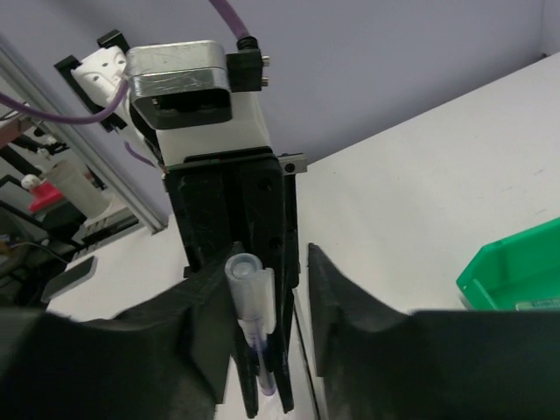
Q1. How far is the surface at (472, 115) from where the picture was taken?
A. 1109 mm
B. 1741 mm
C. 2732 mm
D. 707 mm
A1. D. 707 mm

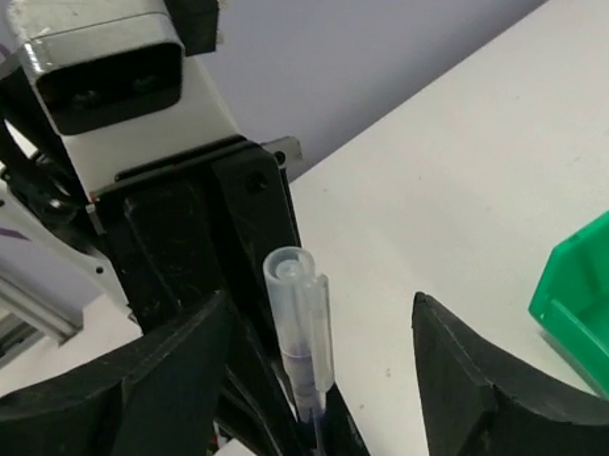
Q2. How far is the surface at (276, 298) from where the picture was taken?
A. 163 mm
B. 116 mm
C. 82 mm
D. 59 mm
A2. B. 116 mm

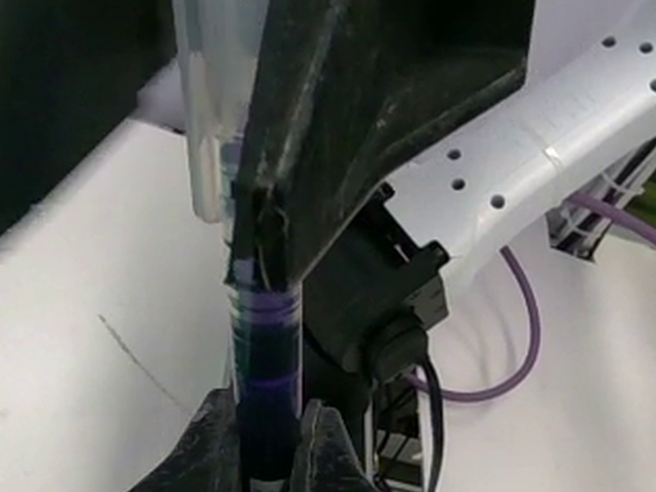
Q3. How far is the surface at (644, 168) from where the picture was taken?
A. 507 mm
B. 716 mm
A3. B. 716 mm

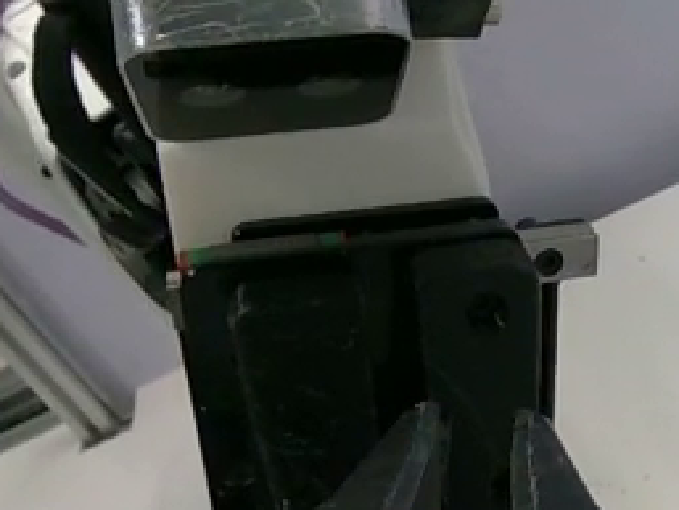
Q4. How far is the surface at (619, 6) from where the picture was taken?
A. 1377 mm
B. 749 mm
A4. B. 749 mm

